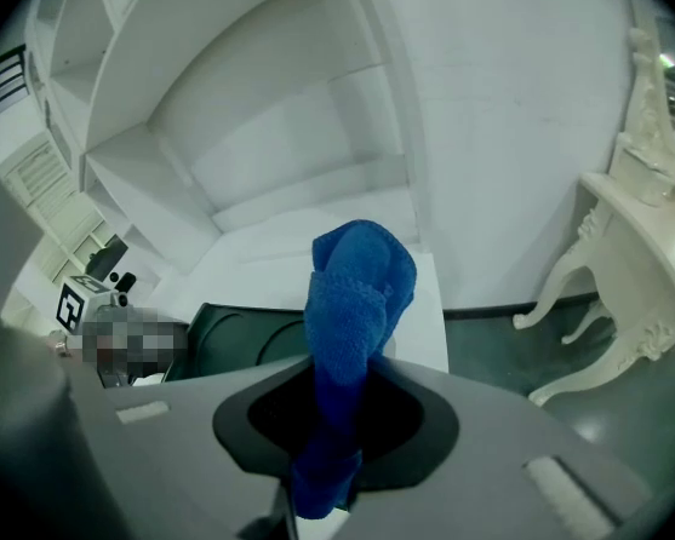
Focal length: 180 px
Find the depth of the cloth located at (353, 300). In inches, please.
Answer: 3.5 in
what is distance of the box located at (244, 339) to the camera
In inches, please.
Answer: 6.9 in
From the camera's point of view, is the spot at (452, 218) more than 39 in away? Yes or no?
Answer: No
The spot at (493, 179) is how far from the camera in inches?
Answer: 13.6 in
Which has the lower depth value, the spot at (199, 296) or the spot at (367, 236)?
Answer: The spot at (367, 236)
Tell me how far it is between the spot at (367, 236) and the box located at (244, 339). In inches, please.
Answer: 6.4 in
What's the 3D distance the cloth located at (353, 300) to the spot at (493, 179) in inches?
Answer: 20.7 in
